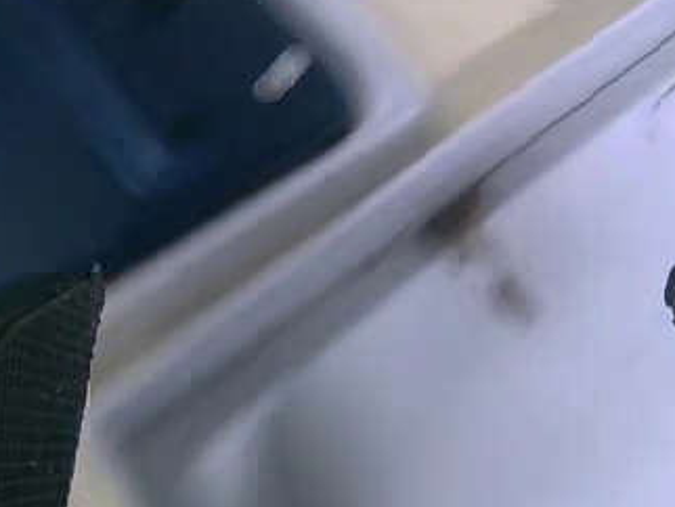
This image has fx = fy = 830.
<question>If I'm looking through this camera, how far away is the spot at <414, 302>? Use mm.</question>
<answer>166 mm.</answer>
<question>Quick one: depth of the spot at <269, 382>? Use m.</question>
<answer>0.156 m.</answer>
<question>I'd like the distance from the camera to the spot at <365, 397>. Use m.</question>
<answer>0.157 m.</answer>
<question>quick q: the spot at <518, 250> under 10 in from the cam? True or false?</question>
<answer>True.</answer>
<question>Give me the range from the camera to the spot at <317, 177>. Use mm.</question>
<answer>173 mm.</answer>
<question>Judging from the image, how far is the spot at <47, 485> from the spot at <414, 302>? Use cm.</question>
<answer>9.7 cm.</answer>
